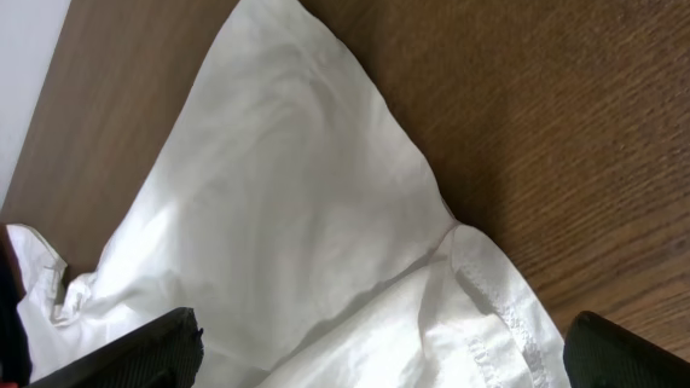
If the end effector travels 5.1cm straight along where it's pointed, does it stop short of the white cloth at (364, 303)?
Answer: yes
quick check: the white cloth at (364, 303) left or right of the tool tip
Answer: left
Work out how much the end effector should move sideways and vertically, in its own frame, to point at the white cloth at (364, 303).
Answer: 1.0cm left and 6.8cm down
